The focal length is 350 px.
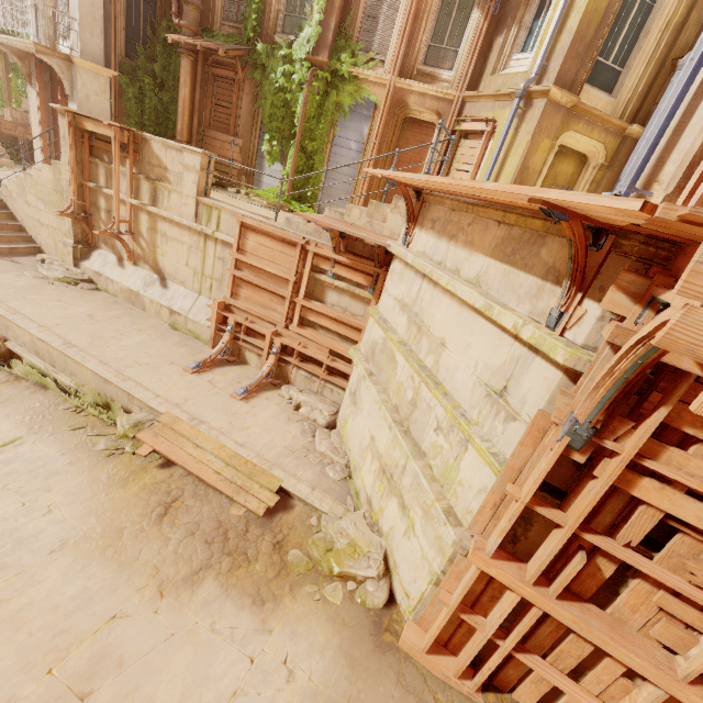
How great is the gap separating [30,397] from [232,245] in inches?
216

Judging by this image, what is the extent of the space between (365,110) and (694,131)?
1037cm

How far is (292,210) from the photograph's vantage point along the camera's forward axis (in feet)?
41.4

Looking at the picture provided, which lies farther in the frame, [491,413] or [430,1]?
[430,1]

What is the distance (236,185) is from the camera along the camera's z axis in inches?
552

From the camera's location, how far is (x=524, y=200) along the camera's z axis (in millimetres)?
2789

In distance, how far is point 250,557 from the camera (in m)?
4.97

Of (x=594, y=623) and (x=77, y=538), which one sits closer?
(x=594, y=623)

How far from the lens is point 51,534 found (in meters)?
4.87

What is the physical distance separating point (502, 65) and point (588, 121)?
2995 millimetres

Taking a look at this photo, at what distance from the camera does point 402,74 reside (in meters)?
11.1

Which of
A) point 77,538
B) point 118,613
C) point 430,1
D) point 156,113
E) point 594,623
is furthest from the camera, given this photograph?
point 156,113

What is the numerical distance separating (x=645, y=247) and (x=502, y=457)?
2073 millimetres

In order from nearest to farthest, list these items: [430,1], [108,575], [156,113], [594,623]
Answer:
[594,623] < [108,575] < [430,1] < [156,113]

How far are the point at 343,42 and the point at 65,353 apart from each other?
39.9ft

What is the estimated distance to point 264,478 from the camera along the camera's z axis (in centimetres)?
606

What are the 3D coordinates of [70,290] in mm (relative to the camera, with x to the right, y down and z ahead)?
(-8122, -1764, 10172)

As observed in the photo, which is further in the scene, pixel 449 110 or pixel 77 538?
pixel 449 110

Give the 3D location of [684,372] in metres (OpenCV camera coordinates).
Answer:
(2.17, 0.14, 2.29)

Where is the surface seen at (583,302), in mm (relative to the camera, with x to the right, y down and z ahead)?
(1887, -397, 2855)

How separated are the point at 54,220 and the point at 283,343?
9.23 meters

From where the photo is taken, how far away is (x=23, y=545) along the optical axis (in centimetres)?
467

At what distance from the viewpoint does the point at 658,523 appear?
9.47 feet
